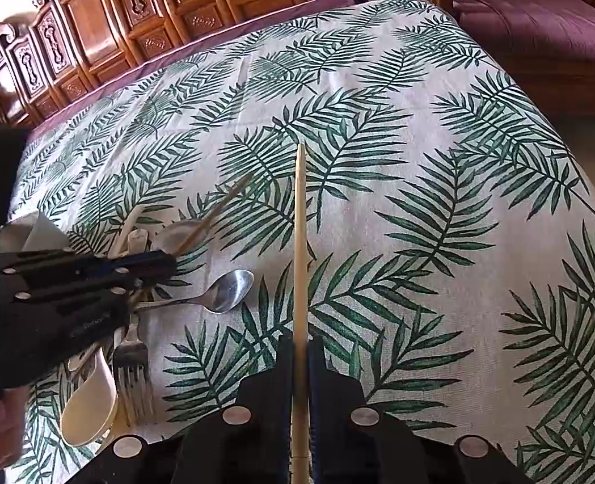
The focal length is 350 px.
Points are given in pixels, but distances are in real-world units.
The point at <105, 228> and the point at <433, 419> sit about 33.8 cm from each other.
distance from the point at <349, 371> to the point at <442, 67> is roughly 32.8 cm
The point at <567, 306> is at a depth of 15.2 cm.
